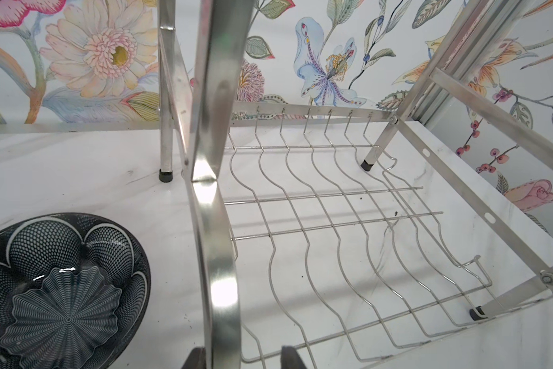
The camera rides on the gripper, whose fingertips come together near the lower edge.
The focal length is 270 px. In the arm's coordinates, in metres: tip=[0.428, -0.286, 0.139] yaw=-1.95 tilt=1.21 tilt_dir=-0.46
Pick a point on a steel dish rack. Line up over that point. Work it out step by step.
Steel dish rack: at (301, 171)
Where the gripper would land: (241, 365)
Gap right in the picture ≈ 0.115 m
Gap up in the picture ≈ 0.271 m
Picture right, in the arm's axes = (cos(yaw), sin(yaw)) = (cos(-1.95), sin(-1.95)) = (-0.370, -0.929)
Picture up, in the arm's axes = (-sin(yaw), cos(yaw)) = (0.929, -0.370)
Move = gap right × picture right + gap up × picture up = 0.115 × (-0.370, -0.929) + 0.271 × (0.929, -0.370) = (0.209, -0.207) m
Target = tip + move = (0.428, -0.286) + (0.209, -0.207) = (0.637, -0.493) m
Length of the move = √(0.209² + (-0.207)²) = 0.294 m
Lined up to begin with (within 0.02 m)? 0.294 ≥ 0.02, so no
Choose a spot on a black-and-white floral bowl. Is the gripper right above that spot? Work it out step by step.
Black-and-white floral bowl: at (35, 310)
Where the gripper would land: (241, 365)
Gap right in the picture ≈ -0.127 m
Gap up in the picture ≈ 0.056 m
Picture right, in the arm's axes = (cos(yaw), sin(yaw)) = (cos(-1.95), sin(-1.95)) = (-0.370, -0.929)
Picture up, in the arm's axes = (-sin(yaw), cos(yaw)) = (0.929, -0.370)
Move = gap right × picture right + gap up × picture up = -0.127 × (-0.370, -0.929) + 0.056 × (0.929, -0.370) = (0.099, 0.097) m
Target = tip + move = (0.428, -0.286) + (0.099, 0.097) = (0.527, -0.189) m
Length of the move = √(0.099² + 0.097²) = 0.139 m
Lined up (within 0.02 m)? 0.139 ≥ 0.02, so no
